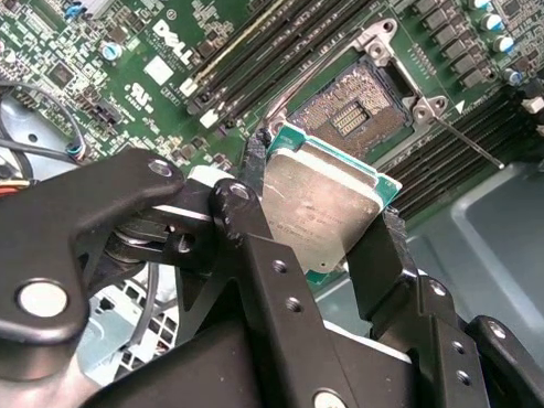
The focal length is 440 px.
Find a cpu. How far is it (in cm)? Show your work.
Pixel: (321, 203)
Endpoints: (266, 155), (360, 236)
Size in pixels = √((360 - 266)² + (236 - 155)²) = 124 px
True size ≈ 4.3 cm
Distance = focal length · true size / size in pixels = 440 · 4.3 / 124 = 15.3 cm
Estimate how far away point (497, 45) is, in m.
0.24
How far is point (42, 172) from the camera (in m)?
0.29
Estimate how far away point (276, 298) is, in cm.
8.0
